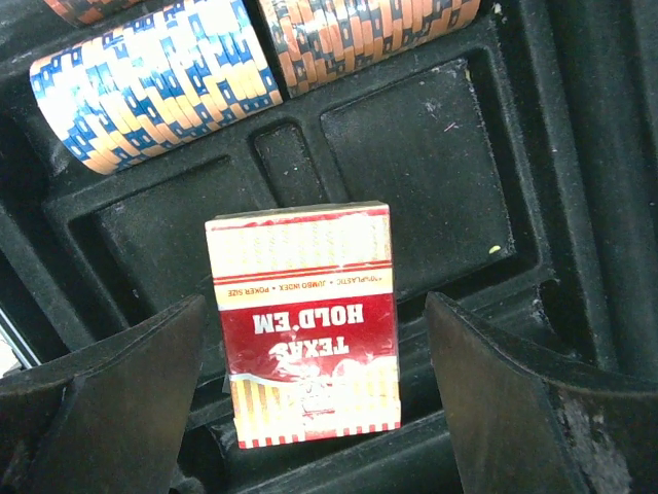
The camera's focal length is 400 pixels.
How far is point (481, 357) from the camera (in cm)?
9.3
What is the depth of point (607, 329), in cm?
16.7
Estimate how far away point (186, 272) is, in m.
0.17
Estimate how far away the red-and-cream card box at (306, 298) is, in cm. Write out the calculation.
Real span: about 9.0 cm
Opposite edges: (296, 208), (322, 437)
Span in the image = sqrt((322 - 296)^2 + (437 - 208)^2) = 230 px
Depth = focal length * real span / span in the image = 400 * 9.0 / 230 = 15.7 cm
